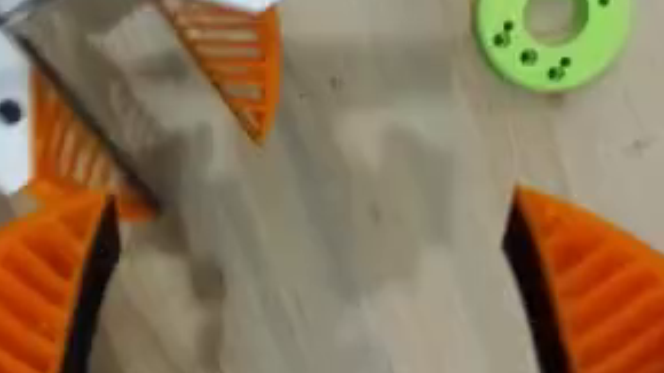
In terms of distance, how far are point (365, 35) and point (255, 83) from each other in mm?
188

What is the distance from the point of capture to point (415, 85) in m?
0.508

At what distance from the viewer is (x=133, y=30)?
48.7 centimetres

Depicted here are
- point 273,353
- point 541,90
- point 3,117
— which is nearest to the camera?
point 3,117

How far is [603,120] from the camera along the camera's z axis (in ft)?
1.717

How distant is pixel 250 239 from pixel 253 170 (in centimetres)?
4.3

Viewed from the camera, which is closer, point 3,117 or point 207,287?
point 3,117

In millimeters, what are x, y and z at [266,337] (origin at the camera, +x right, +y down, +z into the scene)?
(-42, 96, 531)

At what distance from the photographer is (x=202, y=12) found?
31.8cm

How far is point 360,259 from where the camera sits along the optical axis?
526mm

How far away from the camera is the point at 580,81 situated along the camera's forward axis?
49.6cm

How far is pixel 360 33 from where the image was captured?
0.499 m

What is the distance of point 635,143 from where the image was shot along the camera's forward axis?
52.8 cm

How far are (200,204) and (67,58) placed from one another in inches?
4.61

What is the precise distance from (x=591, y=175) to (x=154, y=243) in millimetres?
275

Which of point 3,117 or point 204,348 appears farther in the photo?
point 204,348

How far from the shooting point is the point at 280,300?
527mm

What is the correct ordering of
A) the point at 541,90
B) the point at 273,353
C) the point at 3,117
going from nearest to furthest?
the point at 3,117, the point at 541,90, the point at 273,353

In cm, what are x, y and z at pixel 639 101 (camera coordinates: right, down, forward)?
(18.8, -5.2, 52.3)

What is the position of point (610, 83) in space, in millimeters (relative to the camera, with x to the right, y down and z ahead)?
(169, -63, 519)

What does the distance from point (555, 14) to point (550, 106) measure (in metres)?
0.055
